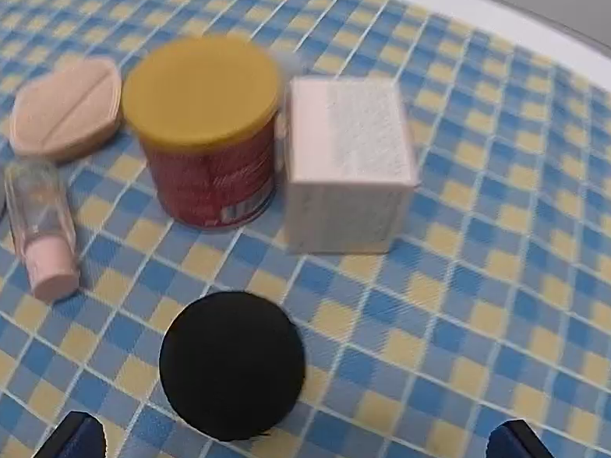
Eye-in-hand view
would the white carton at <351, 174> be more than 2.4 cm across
yes
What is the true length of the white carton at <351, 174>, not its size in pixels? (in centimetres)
6.8 cm
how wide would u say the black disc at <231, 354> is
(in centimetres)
5.3 cm
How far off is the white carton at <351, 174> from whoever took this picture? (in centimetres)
15.2 cm
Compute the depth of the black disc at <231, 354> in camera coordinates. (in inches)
6.8 in
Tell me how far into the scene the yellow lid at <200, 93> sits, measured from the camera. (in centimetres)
15.3 cm
